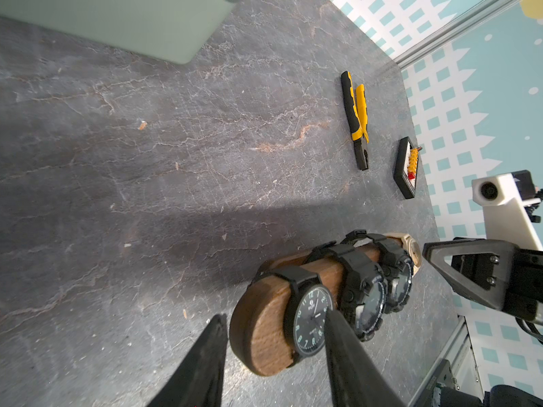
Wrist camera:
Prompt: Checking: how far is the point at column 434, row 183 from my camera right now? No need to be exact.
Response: Approx. 26 inches.

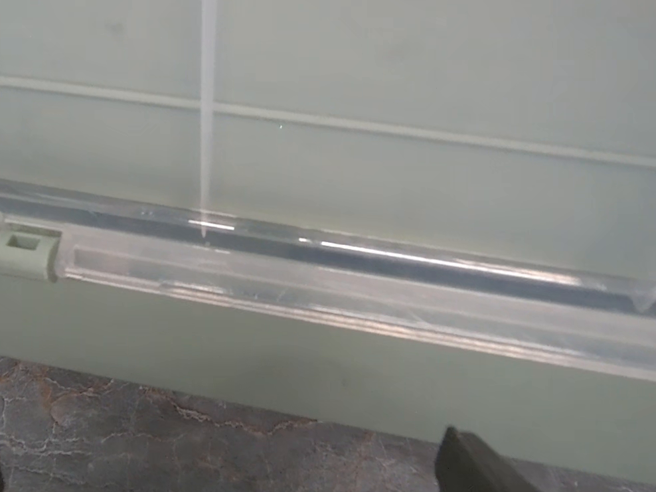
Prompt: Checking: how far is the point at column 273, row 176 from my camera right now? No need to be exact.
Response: Approx. 4 inches.

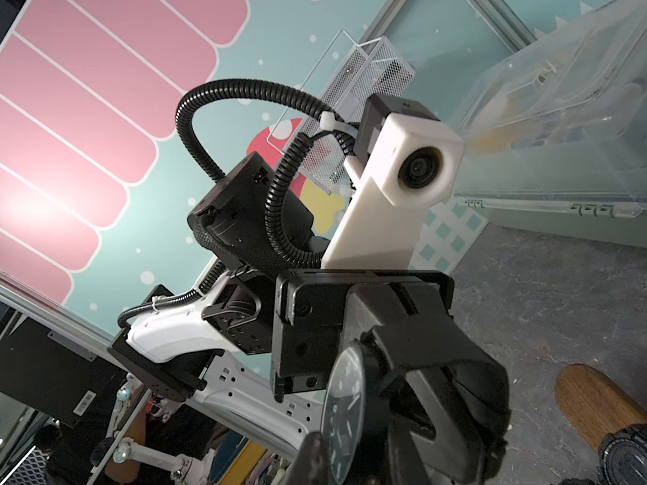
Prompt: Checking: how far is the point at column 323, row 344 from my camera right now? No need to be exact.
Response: Approx. 7 inches.

